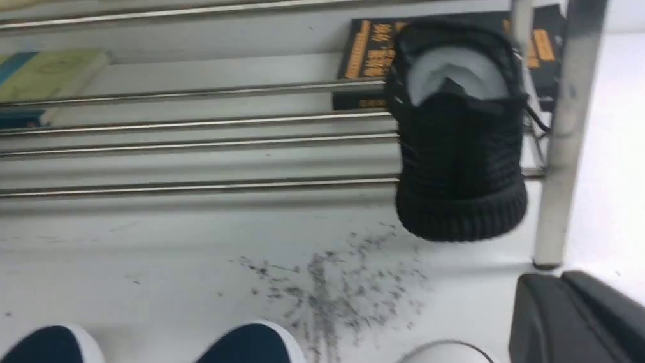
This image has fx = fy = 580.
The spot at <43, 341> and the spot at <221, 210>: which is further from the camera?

spot at <221, 210>

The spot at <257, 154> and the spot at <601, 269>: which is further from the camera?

spot at <257, 154>

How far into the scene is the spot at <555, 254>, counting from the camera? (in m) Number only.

0.411

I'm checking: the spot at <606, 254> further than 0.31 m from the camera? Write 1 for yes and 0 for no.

1

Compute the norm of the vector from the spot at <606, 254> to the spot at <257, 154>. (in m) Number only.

0.331

